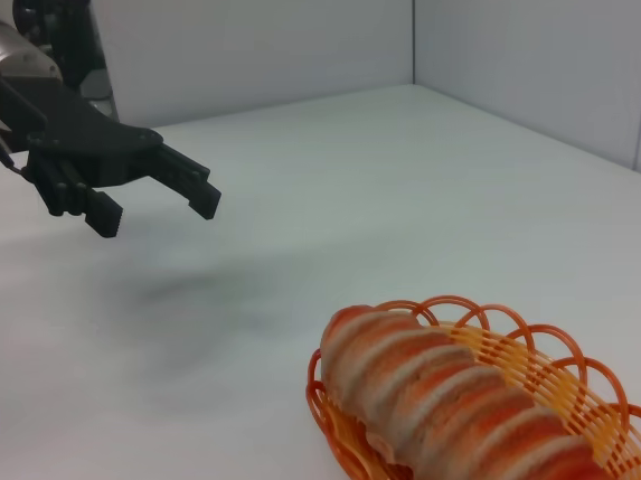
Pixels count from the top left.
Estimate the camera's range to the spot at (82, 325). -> around 45.9 cm
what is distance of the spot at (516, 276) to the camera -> around 46.7 cm
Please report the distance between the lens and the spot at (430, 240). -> around 52.7 cm
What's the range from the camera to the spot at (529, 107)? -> around 74.5 cm
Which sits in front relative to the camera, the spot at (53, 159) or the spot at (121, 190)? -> the spot at (53, 159)
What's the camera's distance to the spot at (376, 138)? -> around 76.3 cm
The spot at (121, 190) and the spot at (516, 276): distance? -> around 40.0 cm
